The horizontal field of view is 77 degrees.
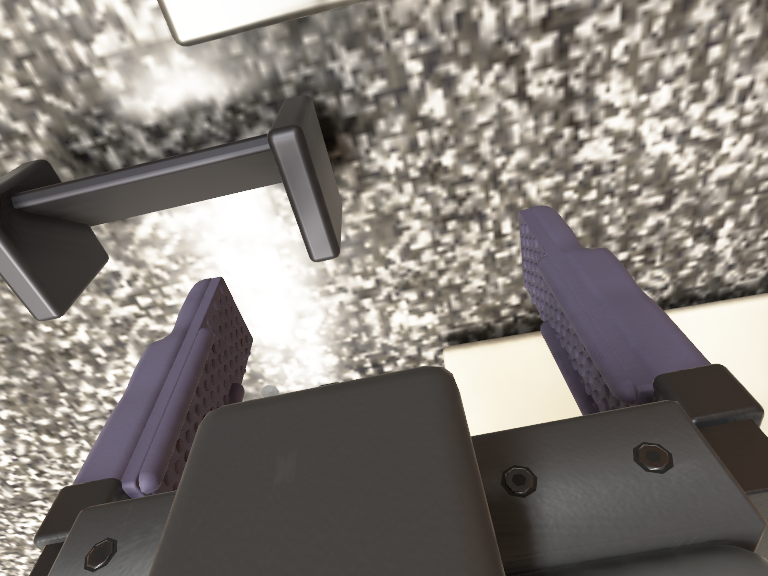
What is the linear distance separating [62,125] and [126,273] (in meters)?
0.074

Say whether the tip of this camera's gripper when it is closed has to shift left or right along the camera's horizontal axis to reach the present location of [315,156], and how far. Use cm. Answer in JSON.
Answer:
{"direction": "left", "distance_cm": 2.1}

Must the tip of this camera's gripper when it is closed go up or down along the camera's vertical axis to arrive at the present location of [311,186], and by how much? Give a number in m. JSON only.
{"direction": "up", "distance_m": 0.031}

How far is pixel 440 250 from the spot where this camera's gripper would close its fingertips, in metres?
0.095

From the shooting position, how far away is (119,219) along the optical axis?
211 mm

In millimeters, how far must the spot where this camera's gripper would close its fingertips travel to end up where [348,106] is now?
88

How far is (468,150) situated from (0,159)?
20.6cm

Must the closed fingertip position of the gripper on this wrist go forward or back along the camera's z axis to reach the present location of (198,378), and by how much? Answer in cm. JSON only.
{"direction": "back", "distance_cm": 3.9}

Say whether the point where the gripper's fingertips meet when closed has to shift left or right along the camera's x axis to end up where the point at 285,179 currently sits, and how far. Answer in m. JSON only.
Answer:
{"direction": "left", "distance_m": 0.030}

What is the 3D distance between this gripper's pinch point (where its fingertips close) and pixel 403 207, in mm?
83

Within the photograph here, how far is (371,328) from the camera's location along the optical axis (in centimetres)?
27.3

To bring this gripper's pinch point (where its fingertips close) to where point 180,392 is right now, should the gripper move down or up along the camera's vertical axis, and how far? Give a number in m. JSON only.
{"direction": "down", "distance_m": 0.027}

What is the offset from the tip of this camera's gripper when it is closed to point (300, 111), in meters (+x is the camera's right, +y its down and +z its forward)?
(-0.026, -0.057, 0.005)

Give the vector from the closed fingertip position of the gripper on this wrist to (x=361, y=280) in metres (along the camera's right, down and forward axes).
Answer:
(-0.009, -0.001, 0.096)

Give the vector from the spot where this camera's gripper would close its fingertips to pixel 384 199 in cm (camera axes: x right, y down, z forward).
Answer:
(0.3, -3.9, 7.0)

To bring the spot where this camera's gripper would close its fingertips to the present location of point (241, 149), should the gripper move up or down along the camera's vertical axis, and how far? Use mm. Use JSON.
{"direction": "up", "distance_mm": 45}

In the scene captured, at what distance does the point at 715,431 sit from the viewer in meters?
0.075

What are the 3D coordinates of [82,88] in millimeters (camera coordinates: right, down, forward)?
(-122, -81, 195)

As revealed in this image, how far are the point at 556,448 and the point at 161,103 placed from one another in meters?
0.202

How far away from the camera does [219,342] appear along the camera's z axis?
5.57 inches
